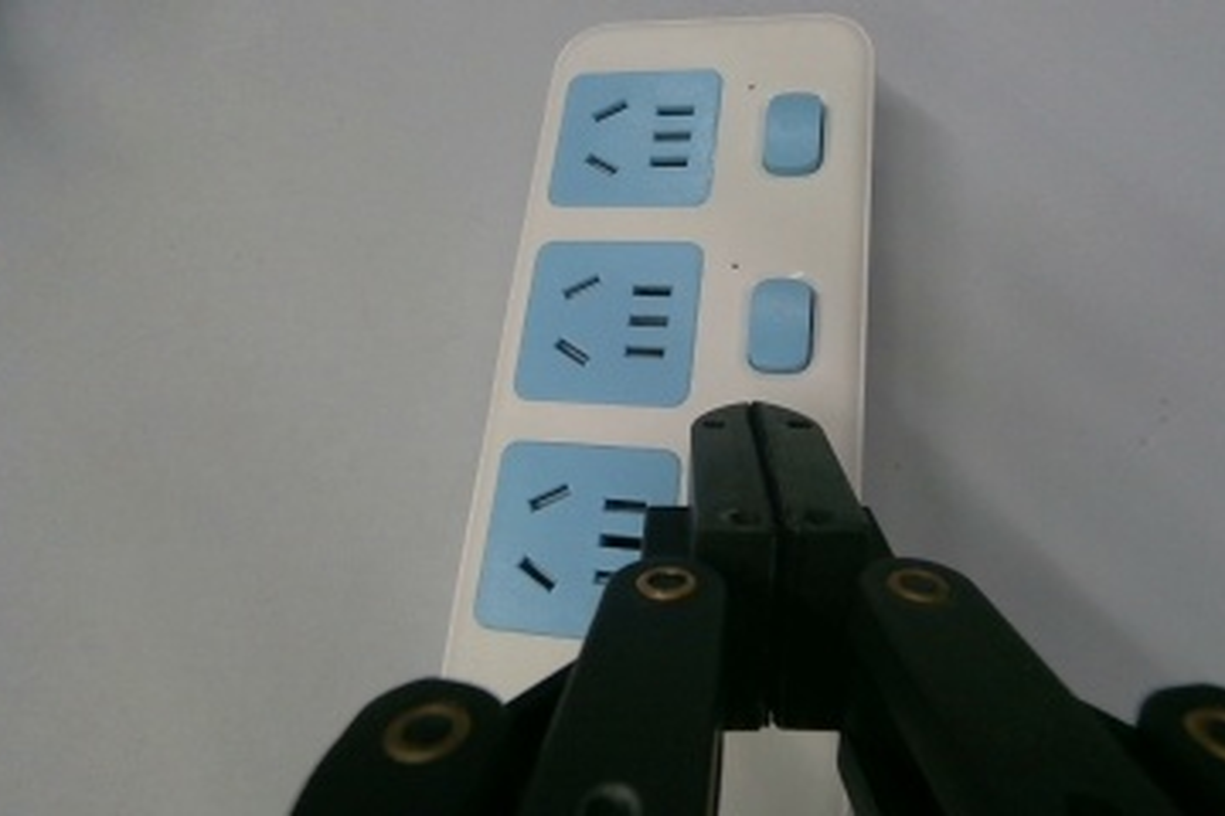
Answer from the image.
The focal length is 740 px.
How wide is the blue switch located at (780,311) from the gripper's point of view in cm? 1.1 cm.
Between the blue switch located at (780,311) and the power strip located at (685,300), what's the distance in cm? 1.8 cm.
